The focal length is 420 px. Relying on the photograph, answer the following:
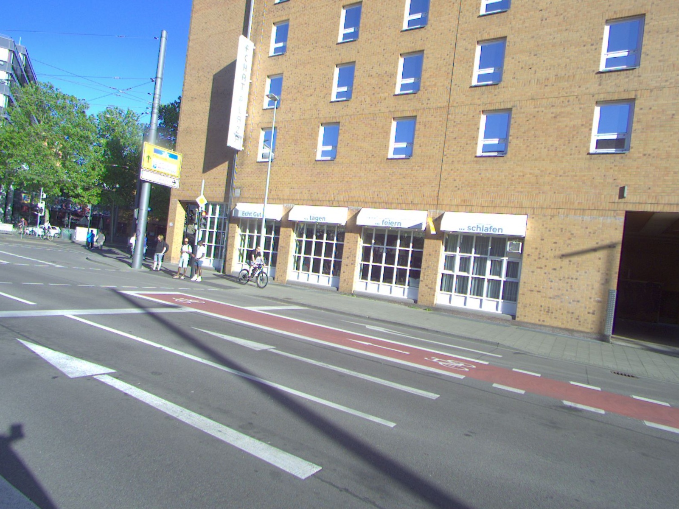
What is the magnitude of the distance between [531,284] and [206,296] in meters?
11.5

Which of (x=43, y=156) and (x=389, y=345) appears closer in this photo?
(x=389, y=345)

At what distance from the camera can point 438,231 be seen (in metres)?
17.3

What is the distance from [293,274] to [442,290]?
767 cm

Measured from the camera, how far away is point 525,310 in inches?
608

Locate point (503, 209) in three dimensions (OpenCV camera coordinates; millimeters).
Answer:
(6273, -1653, 16082)

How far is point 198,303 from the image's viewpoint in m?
11.9

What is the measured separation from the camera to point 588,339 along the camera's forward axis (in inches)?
561

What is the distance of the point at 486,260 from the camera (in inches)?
656

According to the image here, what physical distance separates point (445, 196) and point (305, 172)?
733 cm

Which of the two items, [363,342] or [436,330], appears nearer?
[363,342]

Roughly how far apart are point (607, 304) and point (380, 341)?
9.33 meters

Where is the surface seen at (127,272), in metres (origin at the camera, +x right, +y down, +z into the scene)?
(-9.98, 0.79, 19.55)

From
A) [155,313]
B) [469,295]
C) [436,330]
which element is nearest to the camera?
[155,313]

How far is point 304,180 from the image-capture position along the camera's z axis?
21.0m

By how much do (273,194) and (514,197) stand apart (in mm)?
11732

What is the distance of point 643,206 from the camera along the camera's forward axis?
45.5ft

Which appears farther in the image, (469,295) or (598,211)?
(469,295)

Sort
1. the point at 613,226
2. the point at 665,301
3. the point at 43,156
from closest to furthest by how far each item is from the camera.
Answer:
the point at 613,226
the point at 665,301
the point at 43,156

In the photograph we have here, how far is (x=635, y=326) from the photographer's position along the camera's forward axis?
2032cm

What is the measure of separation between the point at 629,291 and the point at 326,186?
19384mm

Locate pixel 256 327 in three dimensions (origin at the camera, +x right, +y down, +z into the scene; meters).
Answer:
(-1.82, 1.53, 9.10)

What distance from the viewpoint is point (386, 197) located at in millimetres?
18602
